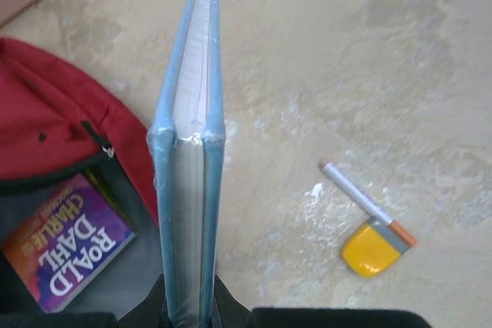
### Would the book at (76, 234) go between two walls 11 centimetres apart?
no

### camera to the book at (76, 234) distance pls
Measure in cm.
about 37.7 centimetres

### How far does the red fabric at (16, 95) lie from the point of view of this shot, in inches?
about 15.0 inches

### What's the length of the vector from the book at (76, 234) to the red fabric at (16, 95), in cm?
about 17.1 centimetres

